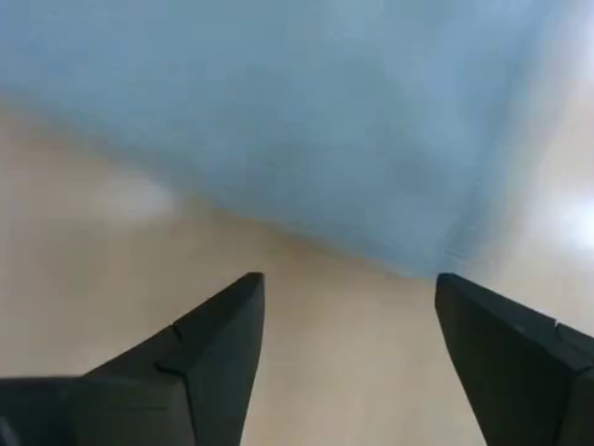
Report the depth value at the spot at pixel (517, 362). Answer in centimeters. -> 7.0 cm
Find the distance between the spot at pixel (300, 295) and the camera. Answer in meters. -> 0.132 m
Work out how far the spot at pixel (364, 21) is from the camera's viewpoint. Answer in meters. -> 0.125 m
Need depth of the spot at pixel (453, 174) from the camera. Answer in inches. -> 5.3 in
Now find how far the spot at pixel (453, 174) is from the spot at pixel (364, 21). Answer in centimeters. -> 5.8 cm
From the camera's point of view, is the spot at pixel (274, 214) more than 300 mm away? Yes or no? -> No
